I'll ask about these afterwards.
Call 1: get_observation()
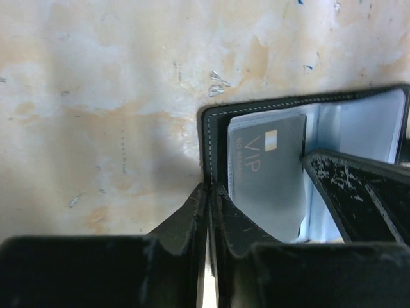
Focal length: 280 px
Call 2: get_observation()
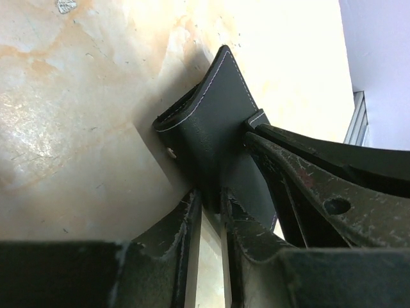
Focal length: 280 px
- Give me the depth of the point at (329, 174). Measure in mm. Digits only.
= 109
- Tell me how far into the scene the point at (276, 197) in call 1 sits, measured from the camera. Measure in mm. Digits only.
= 169
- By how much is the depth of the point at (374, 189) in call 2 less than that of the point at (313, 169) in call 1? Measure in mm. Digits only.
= 65
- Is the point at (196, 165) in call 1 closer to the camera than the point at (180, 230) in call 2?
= Nope.
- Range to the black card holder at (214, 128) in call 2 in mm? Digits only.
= 142
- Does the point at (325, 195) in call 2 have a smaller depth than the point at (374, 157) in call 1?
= Yep.
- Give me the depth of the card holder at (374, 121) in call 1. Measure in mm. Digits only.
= 177
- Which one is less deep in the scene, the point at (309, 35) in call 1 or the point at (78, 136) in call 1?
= point at (78, 136) in call 1
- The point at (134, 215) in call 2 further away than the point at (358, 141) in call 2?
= Nope.
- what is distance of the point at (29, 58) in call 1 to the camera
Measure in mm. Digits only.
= 106
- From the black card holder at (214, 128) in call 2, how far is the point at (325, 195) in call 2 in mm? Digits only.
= 63
